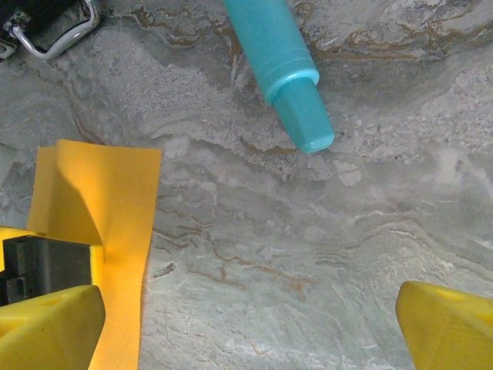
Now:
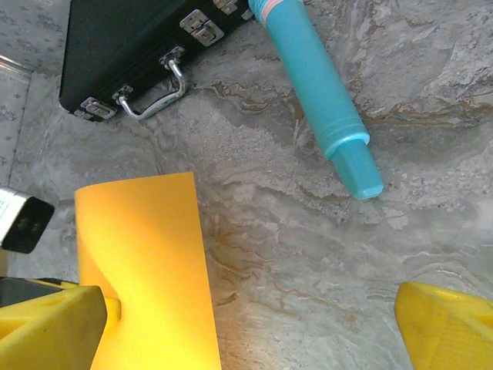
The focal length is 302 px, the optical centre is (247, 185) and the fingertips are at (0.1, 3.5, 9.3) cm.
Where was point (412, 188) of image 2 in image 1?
[367, 137]
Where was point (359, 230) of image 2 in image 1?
[307, 188]
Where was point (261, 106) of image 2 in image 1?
[192, 39]
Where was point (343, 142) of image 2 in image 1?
[288, 82]
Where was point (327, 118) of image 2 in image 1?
[269, 51]
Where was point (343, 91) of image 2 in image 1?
[289, 17]
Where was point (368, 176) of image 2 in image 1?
[317, 123]
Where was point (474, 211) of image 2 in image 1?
[434, 163]
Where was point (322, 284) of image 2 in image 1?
[266, 251]
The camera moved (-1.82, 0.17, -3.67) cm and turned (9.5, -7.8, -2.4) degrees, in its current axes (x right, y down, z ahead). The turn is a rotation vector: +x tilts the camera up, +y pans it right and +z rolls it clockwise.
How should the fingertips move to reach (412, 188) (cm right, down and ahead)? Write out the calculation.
Match in image 1: (367, 137)
Lens distortion: small
Corrected for the turn = (367, 137) rotated by (-9.5, 7.8, 2.4) degrees = (417, 192)
Shift in x = 417 - 412 = 5 px, too small to triangulate
Depth: about 18.7 cm
Right of the camera = (x - centre x) * depth / focal length = (412 - 247) * 18.7 / 302 = 10.2 cm
Down from the camera = (y - centre y) * depth / focal length = (188 - 185) * 18.7 / 302 = 0.2 cm
Offset = (right, down, depth) - fingertips = (10.2, 0.2, 18.7) - (0.1, 3.5, 9.3) = (10.1, -3.3, 9.4) cm
Is that point where the fingertips would close? no
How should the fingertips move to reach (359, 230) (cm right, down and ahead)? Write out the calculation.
Match in image 1: (307, 188)
Lens distortion: small
Corrected for the turn = (307, 188) rotated by (-9.5, 7.8, 2.4) degrees = (351, 243)
Shift in y = 243 - 230 = 13 px
Pixels from centre = 243 - 185 = 58 px
Depth = (focal length * move down - pixels from centre * move ahead) / shift = (302 * 0.17 - 58 * (-3.67)) / 13 = (51.34 - (-212.86)) / 13 = 264.2 / 13 = 20.3 cm
Right of the camera = (x - centre x) * depth / focal length = (359 - 247) * 20.3 / 302 = 7.5 cm
Down from the camera = (y - centre y) * depth / focal length = (230 - 185) * 20.3 / 302 = 3.0 cm
Offset = (right, down, depth) - fingertips = (7.5, 3.0, 20.3) - (0.1, 3.5, 9.3) = (7.4, -0.5, 11.0) cm
Is that point where the fingertips would close? no
